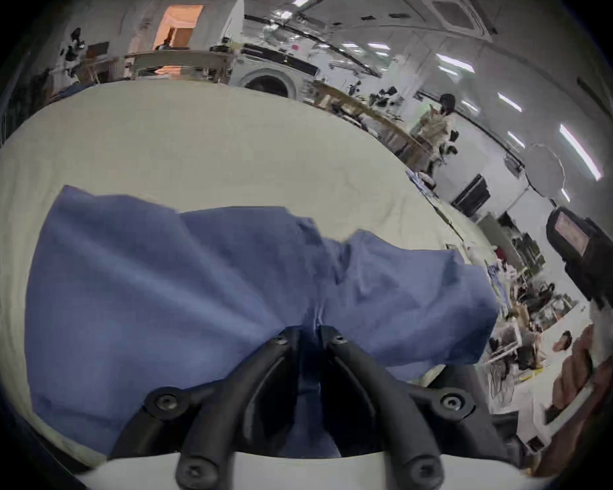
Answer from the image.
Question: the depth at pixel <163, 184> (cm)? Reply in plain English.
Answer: The camera is 14.2 cm from pixel <163, 184>.

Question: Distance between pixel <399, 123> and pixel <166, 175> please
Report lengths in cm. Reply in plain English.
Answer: Roughly 509.1 cm.

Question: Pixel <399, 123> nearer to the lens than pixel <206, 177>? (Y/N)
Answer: N

